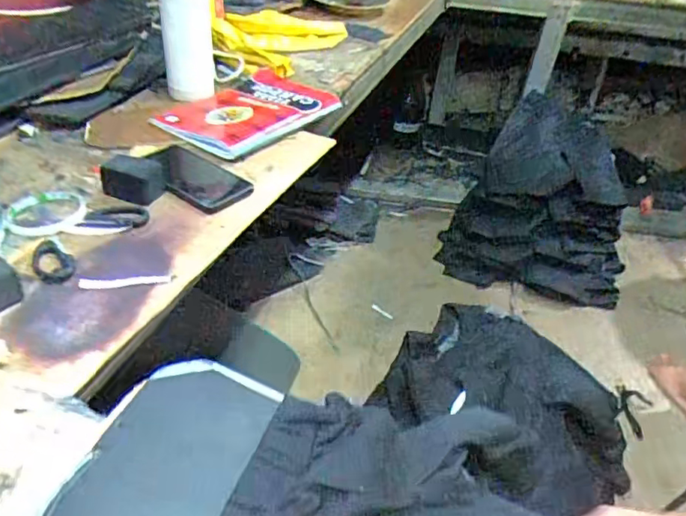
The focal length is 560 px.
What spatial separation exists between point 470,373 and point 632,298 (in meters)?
1.061

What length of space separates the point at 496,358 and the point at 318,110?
0.532 m

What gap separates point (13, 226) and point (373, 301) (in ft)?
3.931

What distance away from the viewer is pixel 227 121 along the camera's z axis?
0.821 m

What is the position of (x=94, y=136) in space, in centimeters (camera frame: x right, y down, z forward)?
(-36.1, -17.7, 81.8)

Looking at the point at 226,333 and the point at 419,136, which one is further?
the point at 419,136

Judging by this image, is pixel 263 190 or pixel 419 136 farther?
pixel 419 136

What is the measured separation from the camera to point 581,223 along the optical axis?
1.755 m

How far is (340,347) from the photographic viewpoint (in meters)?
1.570

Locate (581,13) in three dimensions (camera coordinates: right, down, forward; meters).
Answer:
(0.686, -0.701, 1.620)

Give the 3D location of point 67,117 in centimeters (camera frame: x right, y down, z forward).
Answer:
(-39.2, -20.0, 80.1)

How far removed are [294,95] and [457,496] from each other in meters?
0.667

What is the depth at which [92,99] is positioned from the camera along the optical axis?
33.13 inches

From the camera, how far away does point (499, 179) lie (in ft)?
5.653

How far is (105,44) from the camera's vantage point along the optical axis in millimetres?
879

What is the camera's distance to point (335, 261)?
5.903 ft

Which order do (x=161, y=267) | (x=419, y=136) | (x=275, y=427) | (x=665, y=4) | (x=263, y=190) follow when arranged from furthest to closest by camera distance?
1. (x=419, y=136)
2. (x=665, y=4)
3. (x=263, y=190)
4. (x=161, y=267)
5. (x=275, y=427)

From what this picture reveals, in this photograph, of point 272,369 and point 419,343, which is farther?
point 272,369

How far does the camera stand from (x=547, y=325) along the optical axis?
1.701m

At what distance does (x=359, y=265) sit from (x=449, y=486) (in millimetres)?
1410

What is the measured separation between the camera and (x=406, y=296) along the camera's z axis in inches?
68.88

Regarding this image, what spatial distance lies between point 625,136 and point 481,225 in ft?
3.228

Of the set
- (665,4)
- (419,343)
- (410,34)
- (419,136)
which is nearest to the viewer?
(419,343)
